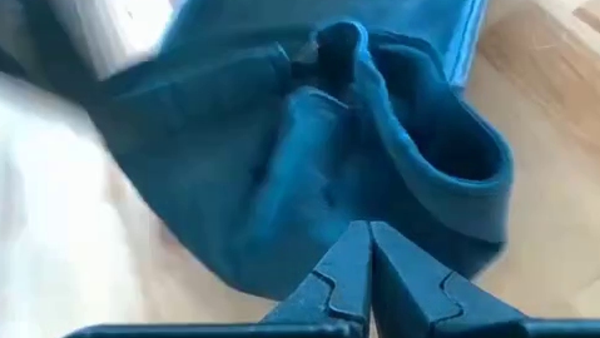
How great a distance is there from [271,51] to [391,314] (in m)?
0.15

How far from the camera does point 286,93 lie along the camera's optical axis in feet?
0.65

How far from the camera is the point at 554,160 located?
0.535 ft

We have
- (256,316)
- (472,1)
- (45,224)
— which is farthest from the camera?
(45,224)

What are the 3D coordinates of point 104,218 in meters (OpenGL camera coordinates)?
(-0.131, -0.033, -0.285)

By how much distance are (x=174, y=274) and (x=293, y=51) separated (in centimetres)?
14.2

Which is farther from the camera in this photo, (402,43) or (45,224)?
(45,224)

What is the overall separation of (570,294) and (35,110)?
421 millimetres

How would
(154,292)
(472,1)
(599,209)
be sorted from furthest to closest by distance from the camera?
(154,292) > (472,1) > (599,209)

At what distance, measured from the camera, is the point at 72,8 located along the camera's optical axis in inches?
16.31

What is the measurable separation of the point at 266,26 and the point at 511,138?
0.13 metres

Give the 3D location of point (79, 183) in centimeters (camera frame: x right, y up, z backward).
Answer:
(-16.1, -1.1, -31.1)

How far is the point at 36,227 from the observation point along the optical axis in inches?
12.45

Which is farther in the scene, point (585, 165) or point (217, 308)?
point (217, 308)

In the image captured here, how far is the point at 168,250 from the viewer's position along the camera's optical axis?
0.25 m

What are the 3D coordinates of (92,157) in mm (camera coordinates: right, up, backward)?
(-154, 9, -315)

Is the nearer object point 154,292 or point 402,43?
point 402,43

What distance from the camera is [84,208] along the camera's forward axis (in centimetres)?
29.9

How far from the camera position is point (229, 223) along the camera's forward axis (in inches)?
7.11

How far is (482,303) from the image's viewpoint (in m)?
0.06

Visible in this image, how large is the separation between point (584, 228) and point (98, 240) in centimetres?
27.8

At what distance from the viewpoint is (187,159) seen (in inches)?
7.99

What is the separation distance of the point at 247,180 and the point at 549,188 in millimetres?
130
